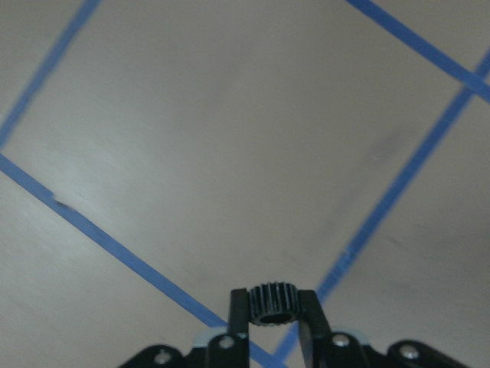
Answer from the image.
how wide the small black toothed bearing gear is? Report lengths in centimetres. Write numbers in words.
Two centimetres.
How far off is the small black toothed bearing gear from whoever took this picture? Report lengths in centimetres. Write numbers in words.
Fourteen centimetres.
